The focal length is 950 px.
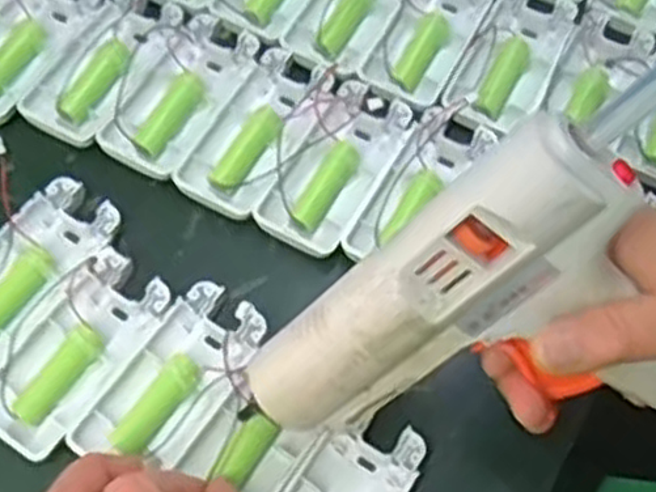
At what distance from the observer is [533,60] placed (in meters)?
0.518

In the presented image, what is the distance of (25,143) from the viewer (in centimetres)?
50.1

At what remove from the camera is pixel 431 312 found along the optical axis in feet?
1.133

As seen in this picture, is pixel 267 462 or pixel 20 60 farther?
pixel 20 60

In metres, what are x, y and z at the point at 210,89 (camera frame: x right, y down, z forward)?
(-0.062, -0.083, 0.508)

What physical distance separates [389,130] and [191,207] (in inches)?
4.31

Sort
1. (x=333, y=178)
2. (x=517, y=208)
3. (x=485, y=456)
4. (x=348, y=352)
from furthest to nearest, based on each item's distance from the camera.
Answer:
(x=333, y=178)
(x=485, y=456)
(x=348, y=352)
(x=517, y=208)

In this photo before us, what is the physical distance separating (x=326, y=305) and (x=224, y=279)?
0.363 feet

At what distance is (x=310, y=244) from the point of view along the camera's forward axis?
46.5 centimetres

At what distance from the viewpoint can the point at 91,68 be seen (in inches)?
19.82

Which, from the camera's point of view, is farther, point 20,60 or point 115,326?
point 20,60

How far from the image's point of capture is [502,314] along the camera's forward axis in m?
0.346

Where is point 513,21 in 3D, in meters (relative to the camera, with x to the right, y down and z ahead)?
(0.105, -0.127, 0.533)

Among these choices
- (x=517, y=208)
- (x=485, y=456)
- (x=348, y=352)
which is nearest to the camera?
(x=517, y=208)

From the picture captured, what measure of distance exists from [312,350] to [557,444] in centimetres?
13.6

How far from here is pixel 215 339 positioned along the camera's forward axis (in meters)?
0.453

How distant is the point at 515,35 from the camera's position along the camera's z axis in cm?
51.8

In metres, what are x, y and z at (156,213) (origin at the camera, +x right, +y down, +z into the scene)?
(-0.086, -0.016, 0.483)

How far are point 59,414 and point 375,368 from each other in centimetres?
15.5

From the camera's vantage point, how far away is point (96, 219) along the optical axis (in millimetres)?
469

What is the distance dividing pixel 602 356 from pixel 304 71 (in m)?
0.256

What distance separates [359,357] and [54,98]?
236mm

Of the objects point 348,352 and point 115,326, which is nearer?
point 348,352
